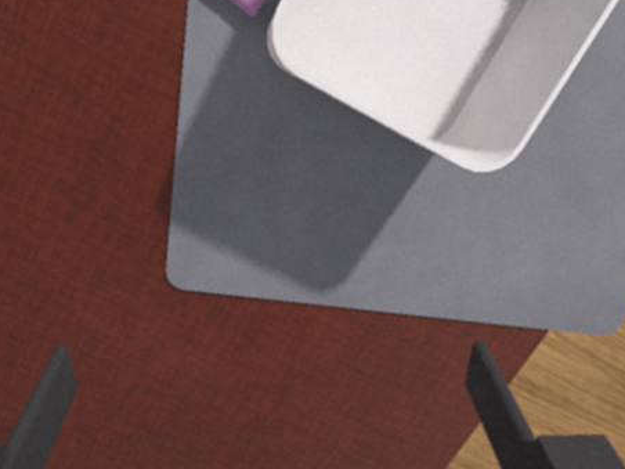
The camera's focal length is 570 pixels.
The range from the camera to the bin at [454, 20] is 276 millimeters.
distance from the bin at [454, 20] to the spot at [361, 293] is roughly 147 millimeters
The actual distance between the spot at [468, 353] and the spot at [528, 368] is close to 1134 millimeters.
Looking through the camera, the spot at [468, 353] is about 337 millimeters away.
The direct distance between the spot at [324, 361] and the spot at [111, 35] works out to 208 millimeters.
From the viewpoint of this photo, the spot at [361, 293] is 317 millimeters away.
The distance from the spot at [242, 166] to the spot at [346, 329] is 111 millimeters.
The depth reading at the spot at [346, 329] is 325 millimeters.
